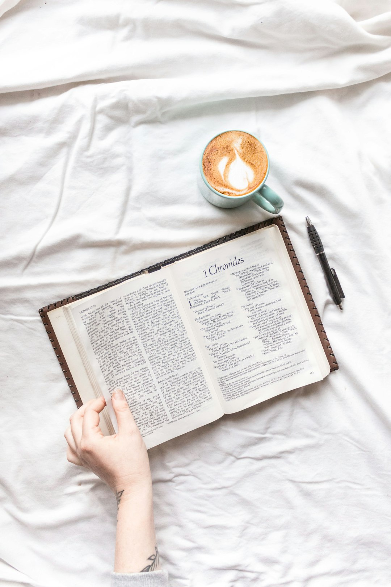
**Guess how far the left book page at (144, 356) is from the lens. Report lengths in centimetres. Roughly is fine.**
72

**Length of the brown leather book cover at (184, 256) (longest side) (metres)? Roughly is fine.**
0.36

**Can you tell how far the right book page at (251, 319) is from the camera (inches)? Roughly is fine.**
29

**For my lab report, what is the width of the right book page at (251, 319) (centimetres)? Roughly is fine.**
15

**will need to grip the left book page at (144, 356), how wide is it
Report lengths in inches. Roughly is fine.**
6

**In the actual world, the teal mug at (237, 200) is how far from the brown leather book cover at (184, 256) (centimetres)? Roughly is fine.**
10

